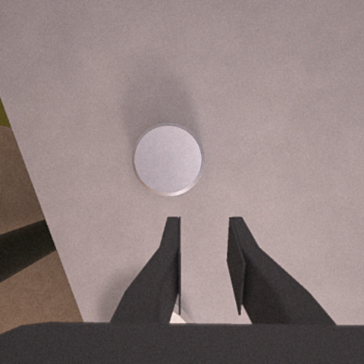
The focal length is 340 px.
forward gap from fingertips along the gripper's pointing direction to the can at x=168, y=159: 9.8 in
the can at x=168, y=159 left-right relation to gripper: left
